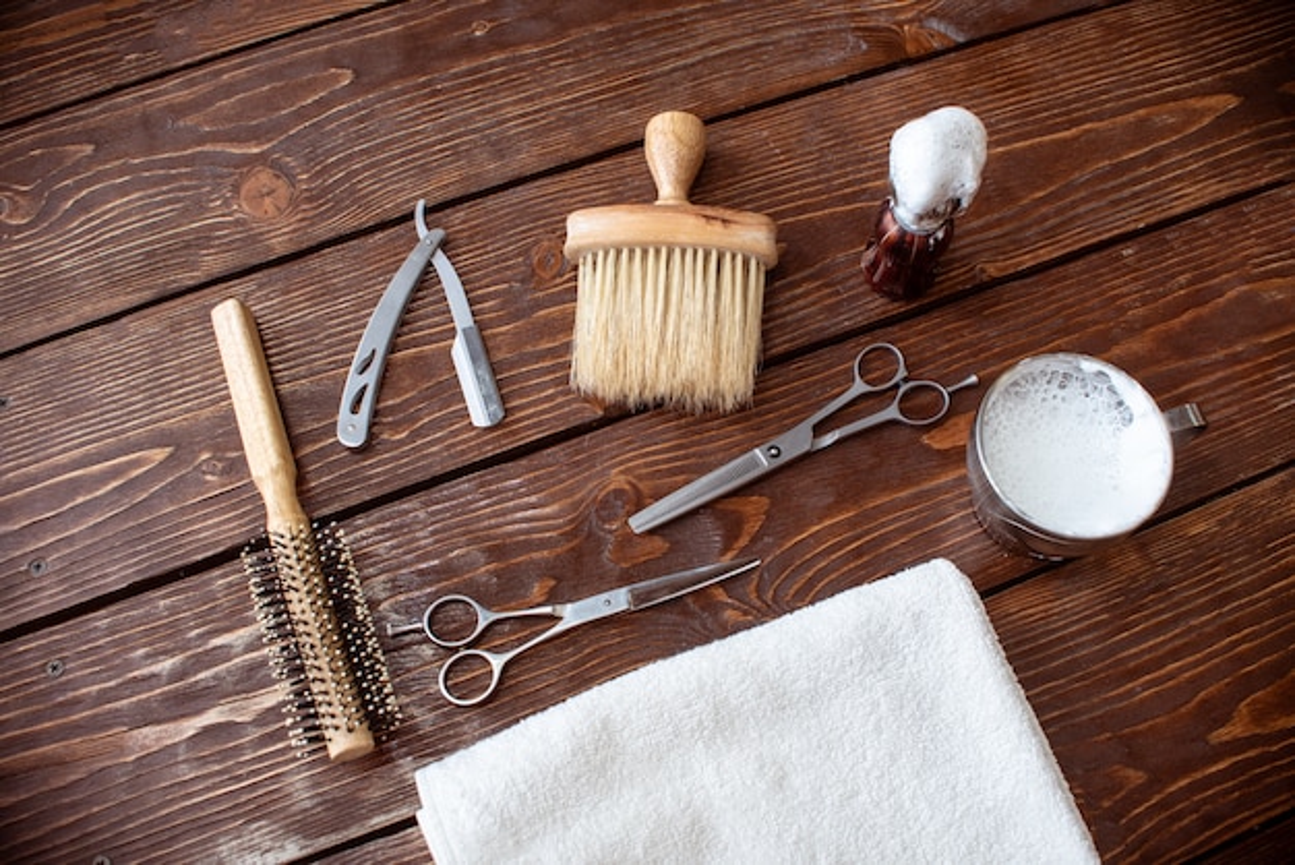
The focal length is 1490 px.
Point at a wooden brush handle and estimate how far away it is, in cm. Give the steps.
Position in the image: (257, 414)
Edge pixels: (226, 301), (290, 530)
Apparent size = √((290 - 226)² + (530 - 301)²) = 238 px
Actual size ≈ 11.0 cm
Distance = focal length × actual size / apparent size = 1490 × 11.0 / 238 = 68.9 cm
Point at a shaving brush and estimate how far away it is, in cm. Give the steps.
Position in the image: (923, 199)
Edge pixels: (888, 296), (958, 108)
Apparent size = √((958 - 888)² + (296 - 108)²) = 201 px
Actual size ≈ 8.6 cm
Distance = focal length × actual size / apparent size = 1490 × 8.6 / 201 = 63.8 cm
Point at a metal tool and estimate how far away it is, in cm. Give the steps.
Position in the image: (561, 613)
Edge pixels: (392, 634), (756, 563)
Apparent size = √((756 - 392)² + (634 - 563)²) = 371 px
Actual size ≈ 16.7 cm
Distance = focal length × actual size / apparent size = 1490 × 16.7 / 371 = 67.1 cm
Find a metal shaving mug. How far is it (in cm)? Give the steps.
Position in the image: (1070, 456)
Edge pixels: (973, 499), (1194, 404)
Apparent size = √((1194 - 973)² + (499 - 404)²) = 241 px
Actual size ≈ 10.5 cm
Distance = focal length × actual size / apparent size = 1490 × 10.5 / 241 = 64.9 cm
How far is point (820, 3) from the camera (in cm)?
77.7
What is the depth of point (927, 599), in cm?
64.1
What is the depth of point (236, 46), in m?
0.762
